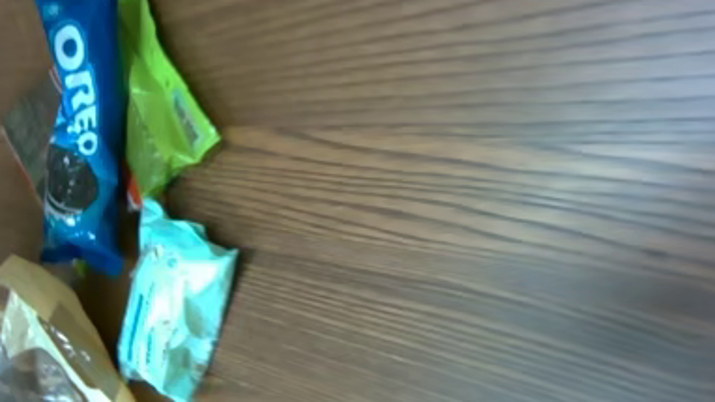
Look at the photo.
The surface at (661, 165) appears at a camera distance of 27.0 cm.
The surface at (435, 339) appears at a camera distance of 31.9 cm.
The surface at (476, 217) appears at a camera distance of 30.7 cm.
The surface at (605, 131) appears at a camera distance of 27.9 cm.
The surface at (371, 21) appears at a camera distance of 32.6 cm.
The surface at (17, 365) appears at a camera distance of 39.6 cm.
